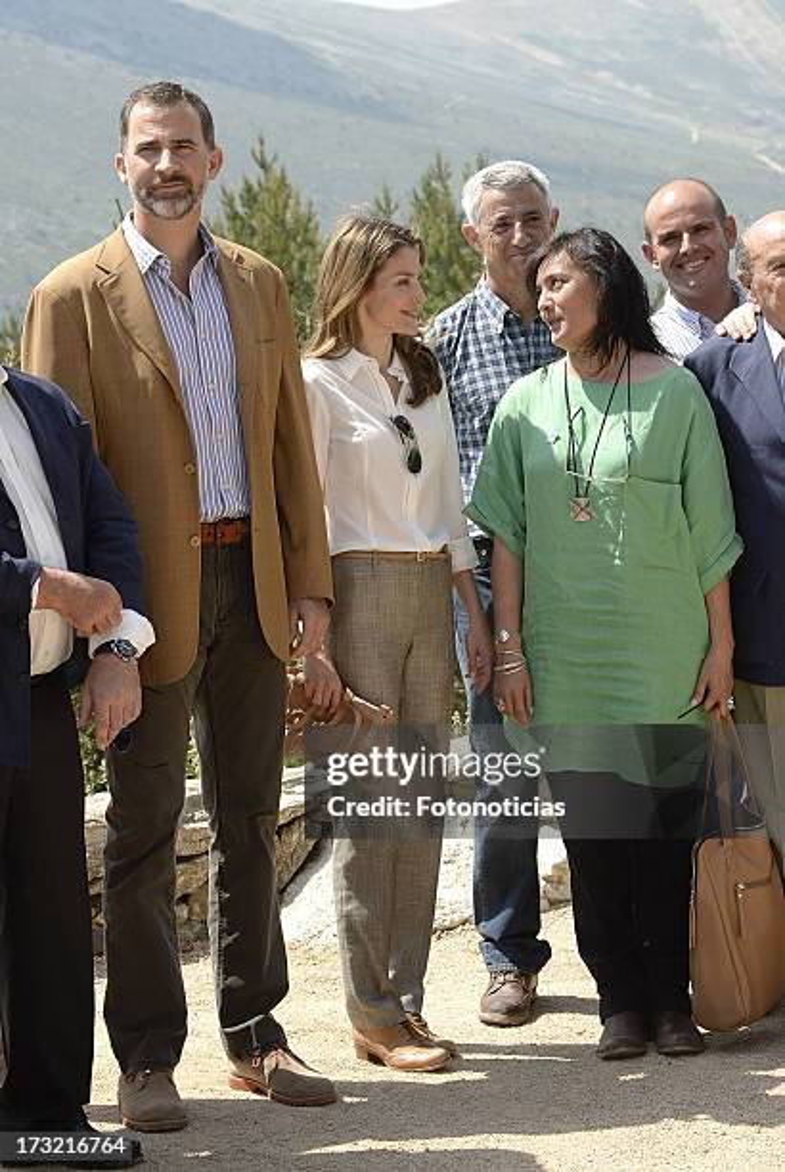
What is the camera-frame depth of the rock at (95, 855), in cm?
628.9
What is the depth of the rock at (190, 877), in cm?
647.3
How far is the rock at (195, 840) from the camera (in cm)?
649.2
